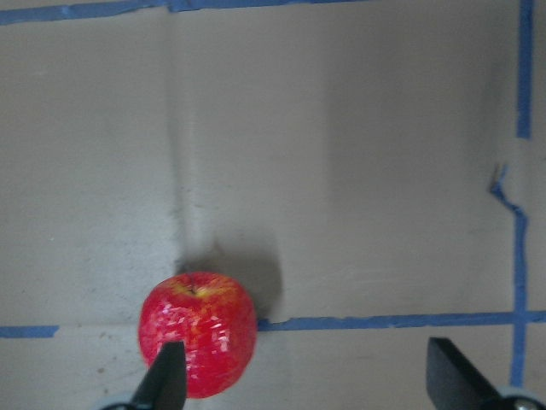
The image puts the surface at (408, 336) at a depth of 304 mm.
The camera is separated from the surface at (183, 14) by 275 mm.
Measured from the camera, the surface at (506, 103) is 277 mm away.
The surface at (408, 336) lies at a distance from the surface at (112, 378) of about 237 mm.
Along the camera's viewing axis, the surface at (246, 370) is 312 mm out.
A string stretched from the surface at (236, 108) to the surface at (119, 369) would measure 226 mm.
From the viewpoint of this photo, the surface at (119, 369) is 315 mm away.
